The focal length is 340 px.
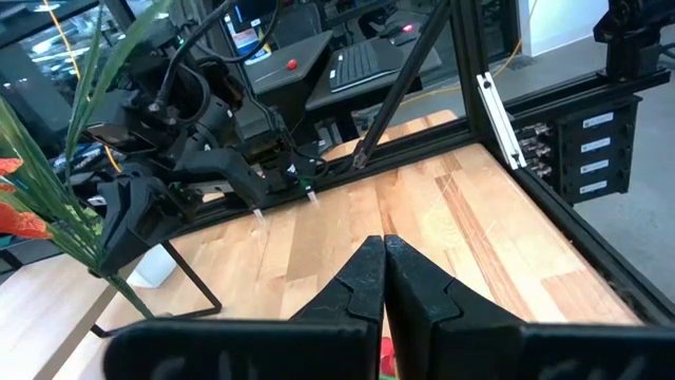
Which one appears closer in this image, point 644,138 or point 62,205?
point 62,205

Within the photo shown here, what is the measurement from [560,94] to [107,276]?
0.688 metres

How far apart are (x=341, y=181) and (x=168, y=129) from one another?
35.9 centimetres

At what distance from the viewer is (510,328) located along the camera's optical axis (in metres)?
0.036

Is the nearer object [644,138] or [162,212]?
[162,212]

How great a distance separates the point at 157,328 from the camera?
36mm

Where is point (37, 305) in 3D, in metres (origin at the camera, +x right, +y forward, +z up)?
(-0.290, 0.323, -0.107)

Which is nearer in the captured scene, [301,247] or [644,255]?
[301,247]

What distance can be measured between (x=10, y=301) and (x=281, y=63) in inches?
36.24

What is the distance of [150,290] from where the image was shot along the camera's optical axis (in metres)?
0.556

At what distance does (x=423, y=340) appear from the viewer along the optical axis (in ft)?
0.211

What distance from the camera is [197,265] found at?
0.570 m

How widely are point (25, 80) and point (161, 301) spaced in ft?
13.043

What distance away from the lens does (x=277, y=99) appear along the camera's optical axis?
3.009 ft

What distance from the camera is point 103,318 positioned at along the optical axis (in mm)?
533

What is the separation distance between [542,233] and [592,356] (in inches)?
15.70

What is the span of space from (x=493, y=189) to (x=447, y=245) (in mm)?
120

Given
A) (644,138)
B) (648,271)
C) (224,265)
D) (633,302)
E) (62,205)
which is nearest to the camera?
(62,205)

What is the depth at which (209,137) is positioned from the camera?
0.334 m

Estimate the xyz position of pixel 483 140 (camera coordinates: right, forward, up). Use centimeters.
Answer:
(23.9, 57.0, 8.8)

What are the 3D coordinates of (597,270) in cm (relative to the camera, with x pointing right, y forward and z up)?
(24.9, 32.8, -7.5)

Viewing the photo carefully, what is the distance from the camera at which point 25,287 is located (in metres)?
0.363

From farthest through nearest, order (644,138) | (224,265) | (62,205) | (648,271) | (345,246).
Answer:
(644,138), (648,271), (224,265), (345,246), (62,205)
